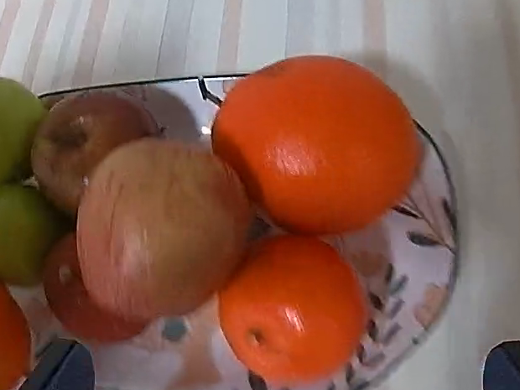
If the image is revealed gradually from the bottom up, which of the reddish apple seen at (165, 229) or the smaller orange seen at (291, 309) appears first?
the smaller orange

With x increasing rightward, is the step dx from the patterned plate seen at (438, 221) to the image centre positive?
no

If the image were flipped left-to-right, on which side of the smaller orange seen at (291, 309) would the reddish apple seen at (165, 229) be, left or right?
right

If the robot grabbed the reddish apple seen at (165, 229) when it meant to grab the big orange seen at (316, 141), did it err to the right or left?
left

